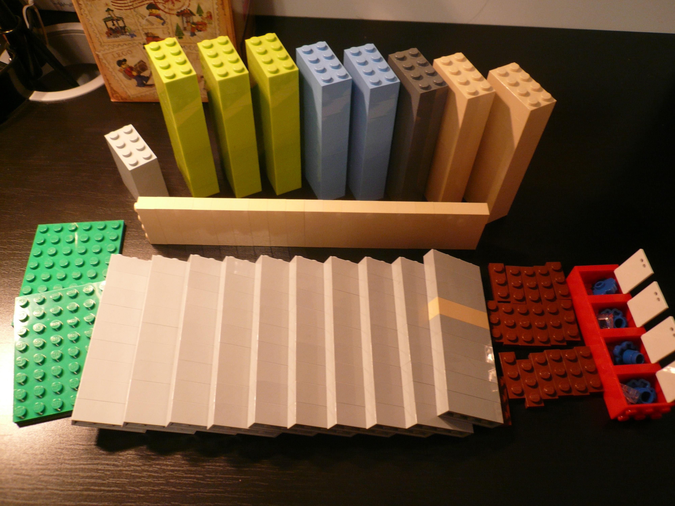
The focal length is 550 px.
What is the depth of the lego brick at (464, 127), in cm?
30.2
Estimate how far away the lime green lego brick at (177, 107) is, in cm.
30.2
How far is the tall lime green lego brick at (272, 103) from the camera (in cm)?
30.5
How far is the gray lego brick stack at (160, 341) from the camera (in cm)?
26.7
